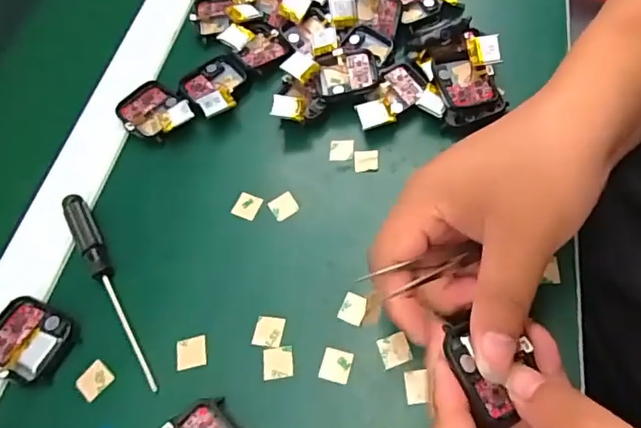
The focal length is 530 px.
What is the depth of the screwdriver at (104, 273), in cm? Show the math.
Opposite edges: (69, 194), (154, 392)
Actual size parallel to the image plane ≈ 12.2 cm
Size in the image = √((154 − 69)² + (392 − 194)²) = 215 px
Depth = focal length × actual size ÷ size in the image = 530 × 12.2 ÷ 215 = 30.1 cm
